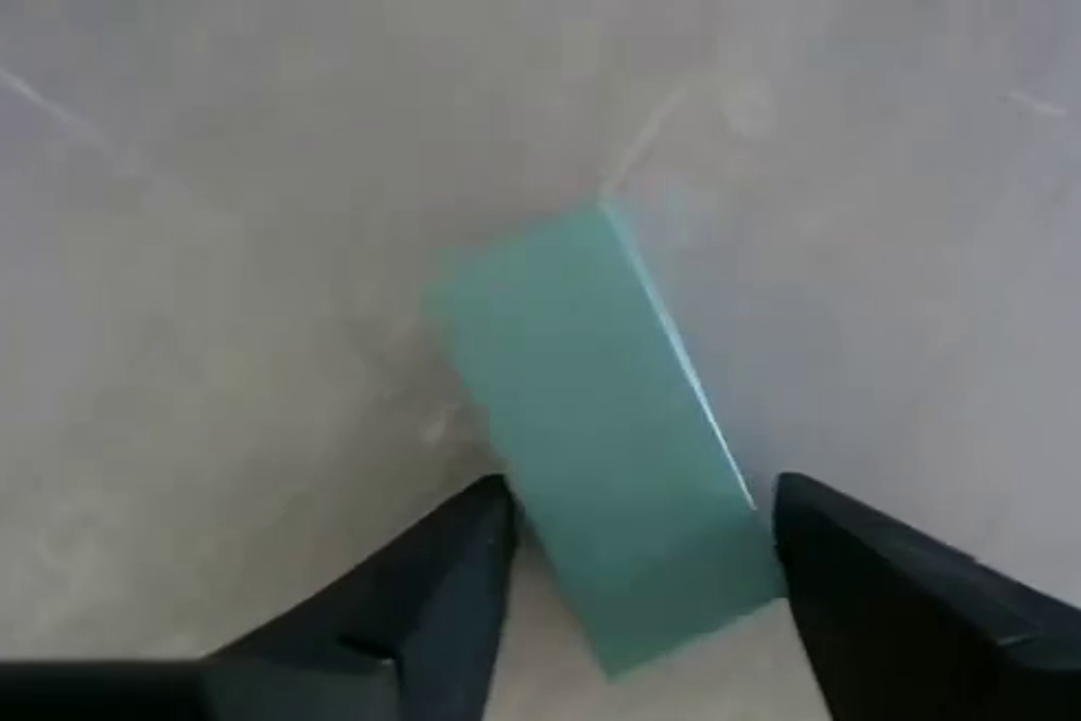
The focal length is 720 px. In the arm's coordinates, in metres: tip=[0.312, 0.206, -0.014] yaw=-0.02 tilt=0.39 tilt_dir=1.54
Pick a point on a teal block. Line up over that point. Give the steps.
Teal block: pixel (603, 418)
Where the gripper would land: (660, 511)
Offset right in the image ~ -0.009 m
Offset up in the image ~ 0.014 m
Image right, in the arm's axes = (cos(yaw), sin(yaw)) = (cos(-0.02), sin(-0.02)) = (1.000, -0.020)
Image up, in the arm's axes = (-sin(yaw), cos(yaw)) = (0.020, 1.000)
Move = offset right * image right + offset up * image up = -0.009 * (1.000, -0.020) + 0.014 * (0.020, 1.000) = (-0.009, 0.014) m
Goal = tip + move = (0.312, 0.206) + (-0.009, 0.014) = (0.303, 0.220) m
Distance to move = sqrt((-0.009)**2 + 0.014**2) = 0.017 m
Lined up already (within 0.02 m)? 0.017 < 0.02, so yes
